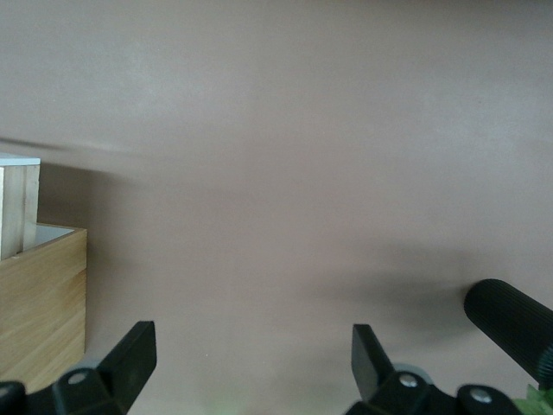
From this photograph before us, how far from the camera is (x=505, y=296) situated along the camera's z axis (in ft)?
1.769

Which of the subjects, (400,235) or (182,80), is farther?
(400,235)

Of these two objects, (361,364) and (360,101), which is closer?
(361,364)

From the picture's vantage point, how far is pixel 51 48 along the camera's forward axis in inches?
21.08

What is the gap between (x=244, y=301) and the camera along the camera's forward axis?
2.016ft

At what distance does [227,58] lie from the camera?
1.754ft

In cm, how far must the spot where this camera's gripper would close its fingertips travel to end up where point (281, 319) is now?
47.9

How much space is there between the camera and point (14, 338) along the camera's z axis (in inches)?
17.57

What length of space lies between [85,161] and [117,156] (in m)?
0.056

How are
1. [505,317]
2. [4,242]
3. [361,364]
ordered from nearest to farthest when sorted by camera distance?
[361,364] → [4,242] → [505,317]

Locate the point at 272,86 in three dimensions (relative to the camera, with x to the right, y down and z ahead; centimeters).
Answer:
(-1.0, -19.9, 54.2)

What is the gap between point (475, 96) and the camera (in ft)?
1.774

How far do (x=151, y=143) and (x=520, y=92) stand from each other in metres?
0.613

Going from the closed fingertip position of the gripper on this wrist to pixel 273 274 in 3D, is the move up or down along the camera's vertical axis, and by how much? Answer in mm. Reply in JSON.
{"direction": "down", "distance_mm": 59}

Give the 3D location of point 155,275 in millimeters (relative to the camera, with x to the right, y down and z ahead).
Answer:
(-225, 121, 607)

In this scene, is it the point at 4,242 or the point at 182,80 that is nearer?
the point at 4,242

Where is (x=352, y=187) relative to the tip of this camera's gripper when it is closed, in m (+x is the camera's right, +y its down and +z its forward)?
(0.138, -0.097, 0.408)

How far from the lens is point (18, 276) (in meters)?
0.440

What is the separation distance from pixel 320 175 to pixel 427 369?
429 mm

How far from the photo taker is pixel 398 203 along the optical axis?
0.576 meters

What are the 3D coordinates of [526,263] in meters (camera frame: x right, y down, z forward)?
(0.445, 0.098, 0.594)

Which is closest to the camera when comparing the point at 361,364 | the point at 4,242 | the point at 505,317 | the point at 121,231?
the point at 361,364

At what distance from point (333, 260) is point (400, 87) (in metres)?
0.311

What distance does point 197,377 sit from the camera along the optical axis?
64.6 centimetres

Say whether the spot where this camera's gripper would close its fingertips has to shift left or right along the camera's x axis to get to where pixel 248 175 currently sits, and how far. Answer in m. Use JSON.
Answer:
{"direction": "left", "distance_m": 0.041}

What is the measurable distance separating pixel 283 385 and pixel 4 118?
2.259 ft

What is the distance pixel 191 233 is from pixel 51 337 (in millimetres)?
271
